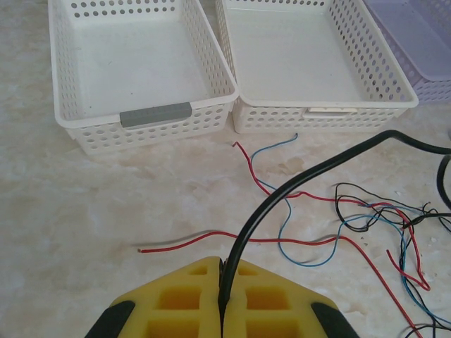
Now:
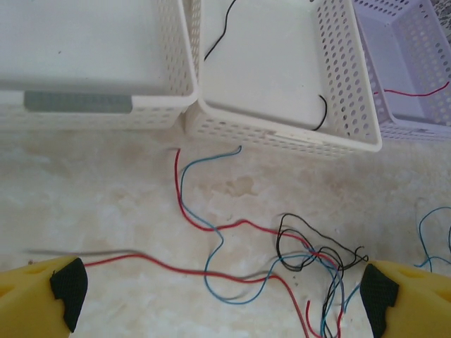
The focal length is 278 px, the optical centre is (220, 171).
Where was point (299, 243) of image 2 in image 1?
[359, 206]
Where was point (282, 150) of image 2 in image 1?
[324, 129]
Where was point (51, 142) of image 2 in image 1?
[137, 156]
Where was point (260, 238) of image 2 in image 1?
[320, 206]
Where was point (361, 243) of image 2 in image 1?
[427, 200]
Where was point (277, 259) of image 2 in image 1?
[341, 223]
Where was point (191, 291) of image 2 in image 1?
[266, 256]
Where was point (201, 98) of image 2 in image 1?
[242, 94]
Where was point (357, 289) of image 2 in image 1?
[435, 245]
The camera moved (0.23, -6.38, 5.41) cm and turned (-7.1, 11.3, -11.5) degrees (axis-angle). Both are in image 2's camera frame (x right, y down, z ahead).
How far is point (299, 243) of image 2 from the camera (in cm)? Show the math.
Match in image 1: (359, 206)
Lens distortion: small
Corrected for the turn = (359, 206) rotated by (7.1, -11.3, 11.5) degrees = (289, 190)
Shift in y = 190 - 243 = -53 px
Pixels from centre = 190 - 171 = 19 px
Depth = (focal length * move down - pixels from centre * move ahead) / shift = (278 * (-6.38) - 19 * 5.41) / (-53) = (-1773.64 - 102.79) / (-53) = -1876.43 / (-53) = 35.4 cm
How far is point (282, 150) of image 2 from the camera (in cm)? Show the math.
Match in image 1: (324, 129)
Lens distortion: small
Corrected for the turn = (324, 129) rotated by (7.1, -11.3, 11.5) degrees = (276, 112)
Shift in y = 112 - 150 = -38 px
Pixels from centre = 112 - 171 = -59 px
Depth = (focal length * move down - pixels from centre * move ahead) / shift = (278 * (-6.38) - (-59) * 5.41) / (-38) = (-1773.64 - (-319.19)) / (-38) = -1454.45 / (-38) = 38.3 cm
